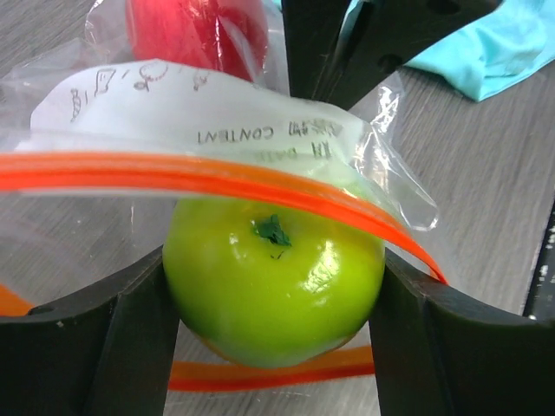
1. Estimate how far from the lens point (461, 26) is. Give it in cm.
8.6cm.
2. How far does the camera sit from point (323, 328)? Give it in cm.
It's about 9.5cm away.
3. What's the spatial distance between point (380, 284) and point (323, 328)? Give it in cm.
Approximately 2.7cm.
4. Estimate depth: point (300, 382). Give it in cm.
I'd estimate 17.6cm.
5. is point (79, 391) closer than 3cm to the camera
No
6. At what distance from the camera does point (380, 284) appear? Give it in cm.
Estimated at 11.0cm.
